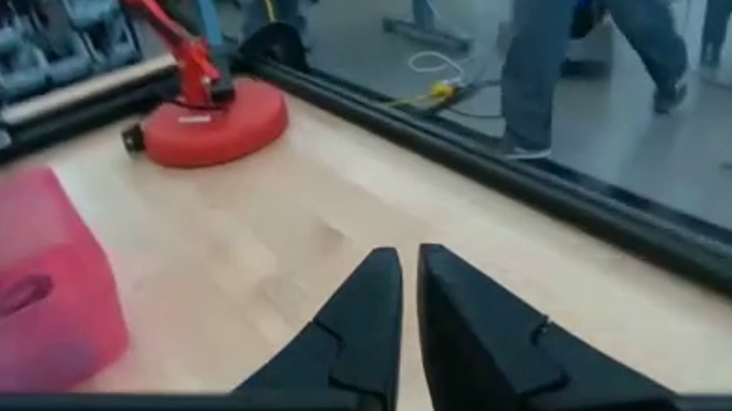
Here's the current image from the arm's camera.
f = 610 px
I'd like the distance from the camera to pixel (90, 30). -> Approx. 2111 millimetres
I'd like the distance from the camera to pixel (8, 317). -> Approx. 306 millimetres
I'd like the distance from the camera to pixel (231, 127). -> Approx. 566 millimetres
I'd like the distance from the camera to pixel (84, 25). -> Approx. 2083 millimetres
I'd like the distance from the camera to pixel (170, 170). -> Approx. 564 millimetres
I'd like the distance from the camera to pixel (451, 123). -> Approx. 2395 millimetres
